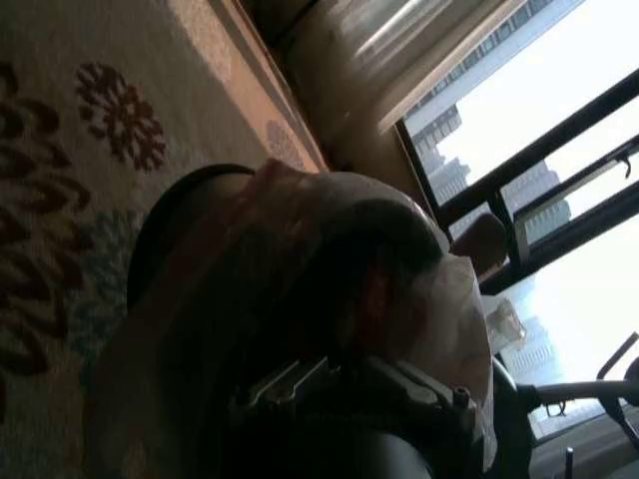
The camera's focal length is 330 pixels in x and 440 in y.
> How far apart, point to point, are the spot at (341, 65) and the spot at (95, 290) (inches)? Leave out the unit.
78.1
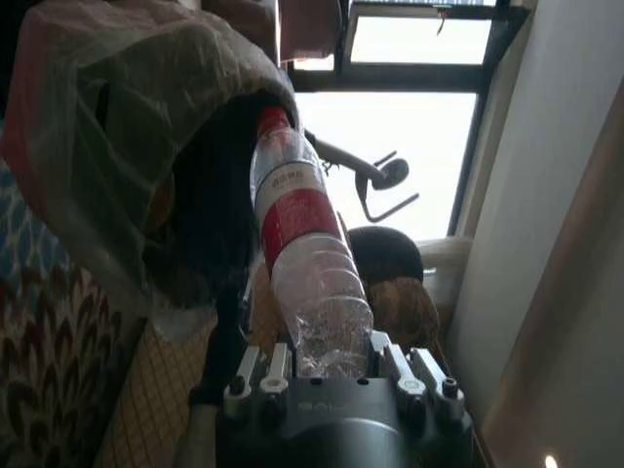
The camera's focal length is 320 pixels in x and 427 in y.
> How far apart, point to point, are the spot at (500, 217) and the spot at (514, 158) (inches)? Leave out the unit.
15.2
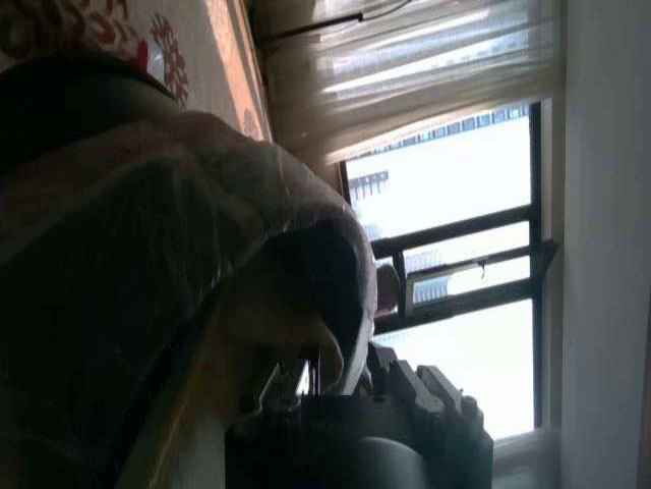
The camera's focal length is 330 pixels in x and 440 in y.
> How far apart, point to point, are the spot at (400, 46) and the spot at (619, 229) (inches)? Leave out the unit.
71.2
